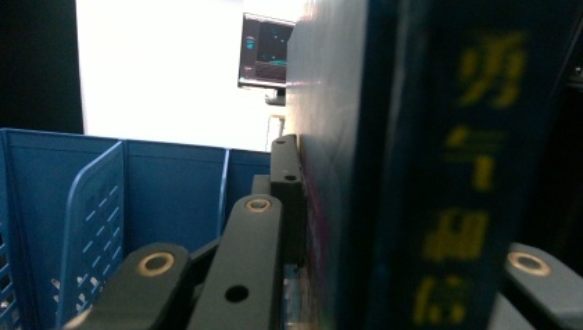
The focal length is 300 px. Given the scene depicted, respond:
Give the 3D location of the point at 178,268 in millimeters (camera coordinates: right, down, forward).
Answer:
(-23, 21, 61)

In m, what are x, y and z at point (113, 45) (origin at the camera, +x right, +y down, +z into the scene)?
(-0.767, -0.516, 1.285)

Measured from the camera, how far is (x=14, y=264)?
0.25m

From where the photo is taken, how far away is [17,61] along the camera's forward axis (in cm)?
86.5

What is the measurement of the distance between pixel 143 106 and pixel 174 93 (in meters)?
0.15

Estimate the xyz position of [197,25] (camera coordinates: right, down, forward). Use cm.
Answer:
(-43.5, -64.7, 139.0)

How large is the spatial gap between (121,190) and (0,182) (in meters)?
0.09

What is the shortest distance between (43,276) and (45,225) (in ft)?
0.17

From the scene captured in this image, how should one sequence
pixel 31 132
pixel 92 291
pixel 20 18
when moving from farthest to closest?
pixel 20 18 > pixel 31 132 > pixel 92 291

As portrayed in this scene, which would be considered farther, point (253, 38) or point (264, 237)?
point (253, 38)

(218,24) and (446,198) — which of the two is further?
(218,24)

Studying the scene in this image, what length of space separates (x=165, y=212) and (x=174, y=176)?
0.115 ft

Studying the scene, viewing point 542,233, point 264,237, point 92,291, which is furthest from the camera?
point 542,233

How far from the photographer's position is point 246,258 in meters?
0.06

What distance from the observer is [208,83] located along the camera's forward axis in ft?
4.88

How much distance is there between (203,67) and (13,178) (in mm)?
1326

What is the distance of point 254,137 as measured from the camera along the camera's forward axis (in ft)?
5.53

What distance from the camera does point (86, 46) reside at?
4.117ft

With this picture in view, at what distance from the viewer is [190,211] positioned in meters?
0.26

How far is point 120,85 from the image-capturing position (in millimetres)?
1344

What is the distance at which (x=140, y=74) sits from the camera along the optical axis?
136.0 centimetres

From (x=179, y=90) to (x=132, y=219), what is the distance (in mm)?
1316

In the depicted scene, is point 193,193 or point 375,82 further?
point 193,193
